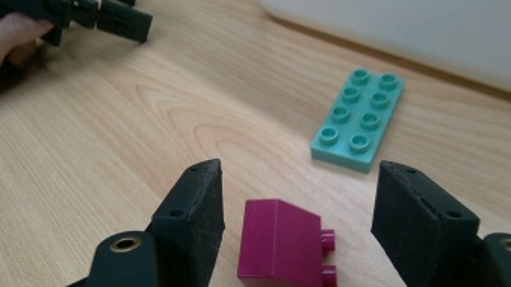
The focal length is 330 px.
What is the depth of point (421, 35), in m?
0.178
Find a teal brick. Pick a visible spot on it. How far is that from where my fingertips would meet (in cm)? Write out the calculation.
Where the fingertips would meet: at (298, 194), depth ≈ 11.2 cm
Teal brick: at (345, 142), depth ≈ 16.7 cm
Ahead = object depth − fingertip depth = 16.7 − 11.2 = 5.5 cm
Right of the fingertips ≈ 2.8 cm
Down from the fingertips ≈ -2.3 cm
Distance = √(ahead² + right² + down²) = √(5.5² + 2.8² + (-2.3)²) = 6.6 cm
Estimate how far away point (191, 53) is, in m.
0.260
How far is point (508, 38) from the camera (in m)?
0.150
